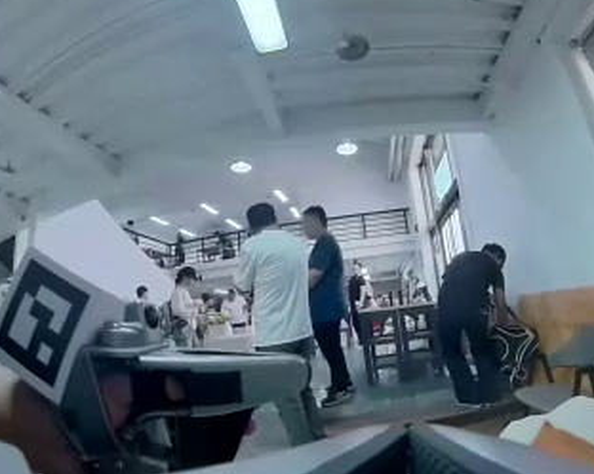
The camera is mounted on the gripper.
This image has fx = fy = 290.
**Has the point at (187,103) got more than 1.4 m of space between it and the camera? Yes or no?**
Yes.

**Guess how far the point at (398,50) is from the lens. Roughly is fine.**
Approximately 1.9 m.

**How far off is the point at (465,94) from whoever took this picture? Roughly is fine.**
Approximately 2.3 m.

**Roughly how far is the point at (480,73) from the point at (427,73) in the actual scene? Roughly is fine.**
Approximately 0.5 m.

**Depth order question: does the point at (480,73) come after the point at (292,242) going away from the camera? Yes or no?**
Yes.

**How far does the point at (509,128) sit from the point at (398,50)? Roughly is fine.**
Approximately 1.1 m.

